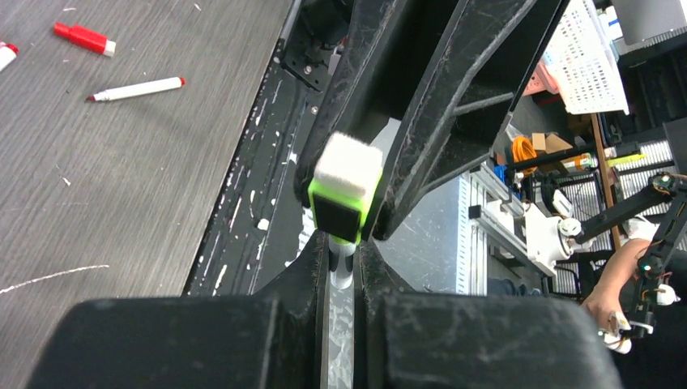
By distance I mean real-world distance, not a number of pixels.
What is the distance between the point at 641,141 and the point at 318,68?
155.52 inches

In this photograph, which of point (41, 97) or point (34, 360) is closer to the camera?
point (34, 360)

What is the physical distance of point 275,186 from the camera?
404 millimetres

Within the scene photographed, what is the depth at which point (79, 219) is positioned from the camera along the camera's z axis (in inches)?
10.56

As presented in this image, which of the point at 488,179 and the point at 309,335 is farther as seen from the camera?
the point at 488,179

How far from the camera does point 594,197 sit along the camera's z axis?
10.936 feet

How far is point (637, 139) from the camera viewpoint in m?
3.262

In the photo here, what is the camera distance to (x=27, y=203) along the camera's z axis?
0.249m

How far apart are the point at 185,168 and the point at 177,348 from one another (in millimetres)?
335

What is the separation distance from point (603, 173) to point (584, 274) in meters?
0.957

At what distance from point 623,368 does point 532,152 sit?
3191mm

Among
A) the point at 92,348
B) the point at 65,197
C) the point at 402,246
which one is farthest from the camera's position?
the point at 402,246

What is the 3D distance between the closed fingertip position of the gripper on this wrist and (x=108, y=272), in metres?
0.226

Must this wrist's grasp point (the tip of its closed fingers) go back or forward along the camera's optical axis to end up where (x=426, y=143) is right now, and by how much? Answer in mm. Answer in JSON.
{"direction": "back", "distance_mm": 65}

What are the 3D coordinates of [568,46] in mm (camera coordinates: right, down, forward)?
(461, -307, 709)

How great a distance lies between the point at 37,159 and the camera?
257 mm

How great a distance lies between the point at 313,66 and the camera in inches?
18.99

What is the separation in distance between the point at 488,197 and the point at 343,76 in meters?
0.816

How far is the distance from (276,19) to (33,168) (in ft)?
1.082

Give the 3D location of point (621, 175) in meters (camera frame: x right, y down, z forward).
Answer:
(2.488, -0.190, 3.094)

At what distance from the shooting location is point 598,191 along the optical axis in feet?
10.832

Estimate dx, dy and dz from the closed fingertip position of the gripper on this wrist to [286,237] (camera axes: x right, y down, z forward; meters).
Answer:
(-0.062, 0.028, 0.249)

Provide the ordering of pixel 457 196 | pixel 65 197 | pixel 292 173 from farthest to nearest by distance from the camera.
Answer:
1. pixel 457 196
2. pixel 292 173
3. pixel 65 197

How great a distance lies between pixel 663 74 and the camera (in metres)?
3.527

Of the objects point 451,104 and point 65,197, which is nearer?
point 451,104

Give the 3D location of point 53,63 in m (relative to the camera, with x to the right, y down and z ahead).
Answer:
(-0.232, -0.106, 0.277)

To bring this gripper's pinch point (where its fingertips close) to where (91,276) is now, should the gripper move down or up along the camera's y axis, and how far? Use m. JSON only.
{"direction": "down", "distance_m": 0.044}
